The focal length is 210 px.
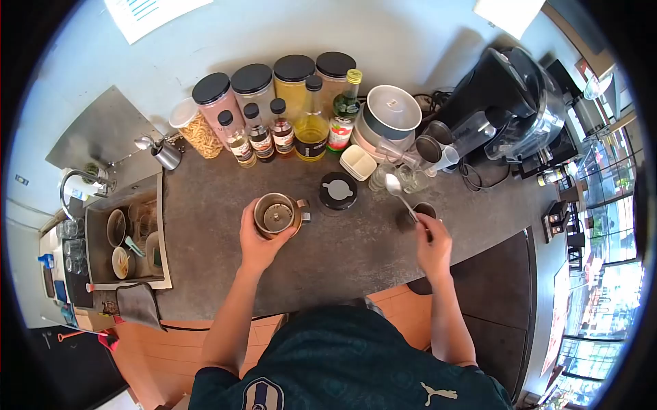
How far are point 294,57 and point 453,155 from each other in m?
0.48

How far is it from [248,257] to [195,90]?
38.0cm

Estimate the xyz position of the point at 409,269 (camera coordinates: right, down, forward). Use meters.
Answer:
(0.228, 0.157, 0.544)

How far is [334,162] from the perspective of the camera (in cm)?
59.4

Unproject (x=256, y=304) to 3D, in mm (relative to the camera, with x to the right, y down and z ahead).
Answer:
(-185, 236, 486)

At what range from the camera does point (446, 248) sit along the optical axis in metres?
0.34

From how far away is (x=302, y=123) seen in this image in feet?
1.44

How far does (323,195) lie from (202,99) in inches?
13.69

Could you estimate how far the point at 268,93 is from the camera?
0.39 m

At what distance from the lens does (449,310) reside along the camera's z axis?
0.33 meters

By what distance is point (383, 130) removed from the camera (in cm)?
50.5

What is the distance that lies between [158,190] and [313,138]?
20.10 inches

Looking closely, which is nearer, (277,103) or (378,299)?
(277,103)

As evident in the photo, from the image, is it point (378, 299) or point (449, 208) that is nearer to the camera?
point (449, 208)

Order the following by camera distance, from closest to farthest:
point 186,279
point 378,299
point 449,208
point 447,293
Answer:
point 447,293 → point 186,279 → point 449,208 → point 378,299

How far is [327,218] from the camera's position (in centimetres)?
55.2

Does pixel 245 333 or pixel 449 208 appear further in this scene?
pixel 449 208

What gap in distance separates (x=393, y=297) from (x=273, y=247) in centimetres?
124.5

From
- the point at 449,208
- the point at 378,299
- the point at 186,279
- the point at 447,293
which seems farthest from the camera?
the point at 378,299

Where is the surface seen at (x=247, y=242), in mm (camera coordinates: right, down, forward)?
(-154, 55, 379)

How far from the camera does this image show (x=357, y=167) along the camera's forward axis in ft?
1.76

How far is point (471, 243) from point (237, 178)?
0.76 m

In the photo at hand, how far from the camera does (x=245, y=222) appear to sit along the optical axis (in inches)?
14.94
